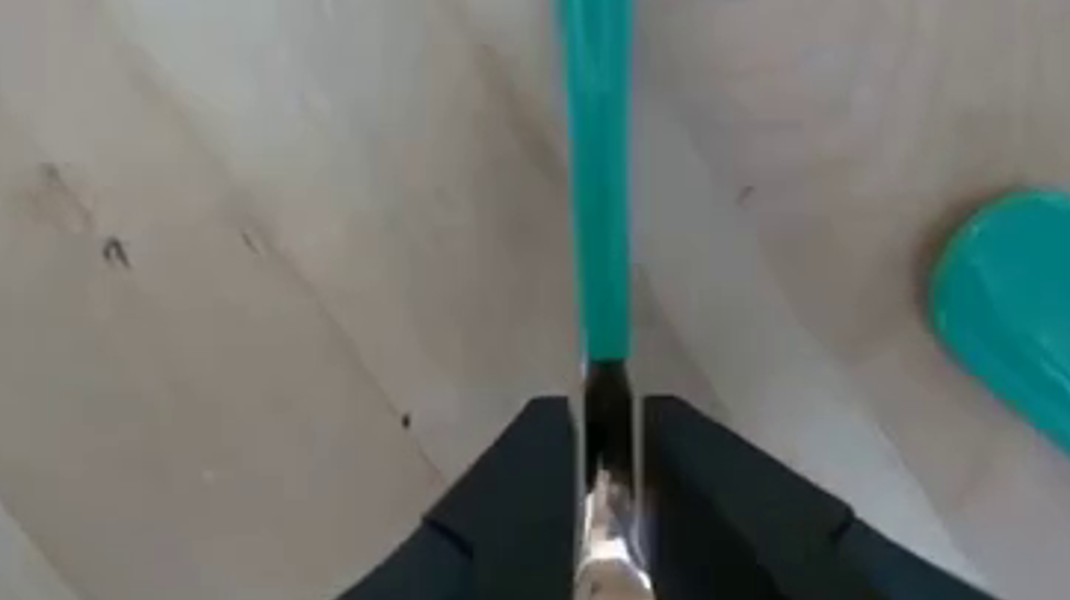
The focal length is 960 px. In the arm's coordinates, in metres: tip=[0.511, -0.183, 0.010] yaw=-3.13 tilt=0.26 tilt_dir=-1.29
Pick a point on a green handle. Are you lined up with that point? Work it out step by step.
Green handle: at (592, 87)
Where the gripper would land: (611, 434)
Gap right in the picture ≈ -0.003 m
Gap up in the picture ≈ 0.042 m
Picture right, in the arm's axes = (cos(yaw), sin(yaw)) = (cos(-3.13), sin(-3.13)) = (-1.000, -0.012)
Picture up, in the arm's axes = (-sin(yaw), cos(yaw)) = (0.012, -1.000)
Move = gap right · picture right + gap up · picture up = -0.003 · (-1.000, -0.012) + 0.042 · (0.012, -1.000) = (0.004, -0.042) m
New position = tip + move = (0.511, -0.183) + (0.004, -0.042) = (0.515, -0.225) m
Distance to move = √(0.004² + (-0.042)²) = 0.042 m
Lined up (within 0.02 m)? 0.042 ≥ 0.02, so no
